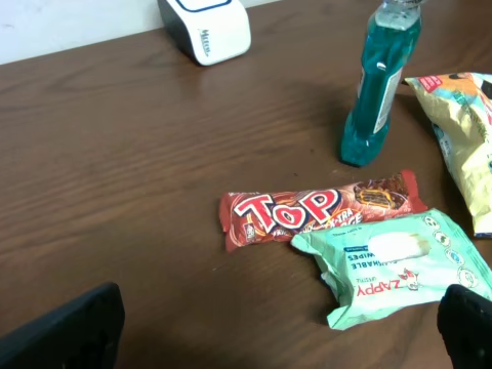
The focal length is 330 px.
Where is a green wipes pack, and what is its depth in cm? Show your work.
Pixel: (392, 261)
Edge pixels: (393, 219), (406, 305)
Apparent span = √((406 − 393)² + (305 − 219)²) = 87 px
Physical span ≈ 6.2 cm
Depth = focal length × physical span ÷ apparent span = 330 × 6.2 ÷ 87 = 23.5 cm
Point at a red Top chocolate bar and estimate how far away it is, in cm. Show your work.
Pixel: (261, 216)
Edge pixels: (222, 223), (416, 186)
Apparent span = √((416 − 222)² + (223 − 186)²) = 197 px
Physical span ≈ 16.8 cm
Depth = focal length × physical span ÷ apparent span = 330 × 16.8 ÷ 197 = 28.1 cm
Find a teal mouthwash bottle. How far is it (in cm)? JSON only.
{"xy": [394, 24], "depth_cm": 23.1}
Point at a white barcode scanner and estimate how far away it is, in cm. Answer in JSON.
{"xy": [207, 24], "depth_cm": 41.2}
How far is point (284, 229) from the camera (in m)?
0.256
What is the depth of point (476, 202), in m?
0.254
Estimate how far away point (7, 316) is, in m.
0.222
